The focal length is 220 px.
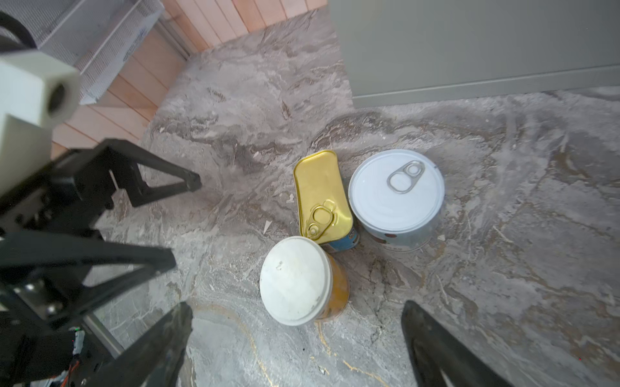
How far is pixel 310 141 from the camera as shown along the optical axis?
334mm

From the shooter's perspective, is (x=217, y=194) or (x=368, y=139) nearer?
(x=368, y=139)

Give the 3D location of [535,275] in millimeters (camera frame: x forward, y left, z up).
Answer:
(170, -190, -63)

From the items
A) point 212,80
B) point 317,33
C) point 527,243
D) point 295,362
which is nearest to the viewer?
point 527,243

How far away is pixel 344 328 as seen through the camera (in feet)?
0.698

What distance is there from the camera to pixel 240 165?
0.385 metres

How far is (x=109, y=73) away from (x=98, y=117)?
15.1 cm

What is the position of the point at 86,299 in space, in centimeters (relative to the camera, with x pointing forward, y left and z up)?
(13.7, 13.2, -6.5)

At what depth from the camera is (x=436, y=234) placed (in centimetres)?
21.1

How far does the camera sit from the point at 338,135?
316 mm

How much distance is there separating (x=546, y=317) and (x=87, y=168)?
0.366 m

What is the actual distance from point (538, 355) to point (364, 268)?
129mm

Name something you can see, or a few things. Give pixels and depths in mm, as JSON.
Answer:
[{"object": "pale blue round can", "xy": [395, 190], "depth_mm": 186}, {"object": "plain white lid", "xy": [293, 280], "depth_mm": 178}]

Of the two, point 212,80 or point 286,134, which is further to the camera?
point 212,80

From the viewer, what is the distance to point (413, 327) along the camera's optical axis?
3.39 inches

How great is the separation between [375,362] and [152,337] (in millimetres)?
195

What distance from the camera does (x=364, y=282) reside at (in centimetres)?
22.1

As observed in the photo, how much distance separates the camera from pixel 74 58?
521 millimetres
